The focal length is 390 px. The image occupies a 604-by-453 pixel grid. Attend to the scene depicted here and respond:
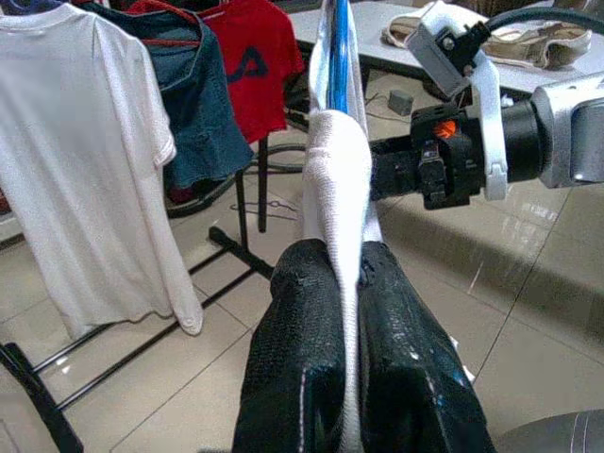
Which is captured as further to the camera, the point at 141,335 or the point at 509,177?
the point at 141,335

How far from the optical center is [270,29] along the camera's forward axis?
878 mm

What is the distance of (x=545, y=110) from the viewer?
0.211 meters

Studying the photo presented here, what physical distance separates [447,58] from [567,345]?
1.176m

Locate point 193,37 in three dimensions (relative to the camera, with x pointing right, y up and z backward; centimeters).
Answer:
(-22.2, 37.9, -75.4)

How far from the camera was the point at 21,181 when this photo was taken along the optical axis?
0.759 metres

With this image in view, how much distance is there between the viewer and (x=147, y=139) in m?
0.719

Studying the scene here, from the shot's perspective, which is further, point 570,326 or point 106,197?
point 570,326

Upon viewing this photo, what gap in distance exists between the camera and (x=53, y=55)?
630 mm

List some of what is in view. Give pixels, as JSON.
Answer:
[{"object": "blue bar", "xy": [332, 57]}]

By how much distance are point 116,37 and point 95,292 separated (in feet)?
2.102

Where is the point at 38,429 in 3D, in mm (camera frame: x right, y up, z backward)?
(-602, -455, -858)

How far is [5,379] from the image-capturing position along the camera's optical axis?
940mm

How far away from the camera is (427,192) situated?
229mm

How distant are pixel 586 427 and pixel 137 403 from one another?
89.0cm

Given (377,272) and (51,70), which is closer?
(377,272)

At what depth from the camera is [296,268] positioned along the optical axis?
2.85 inches

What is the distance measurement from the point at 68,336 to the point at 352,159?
120.0cm
